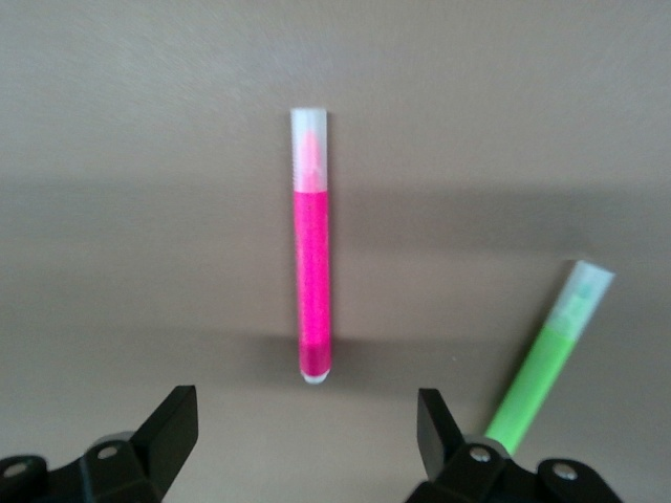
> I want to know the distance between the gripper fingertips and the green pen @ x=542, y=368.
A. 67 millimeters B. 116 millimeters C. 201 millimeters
B
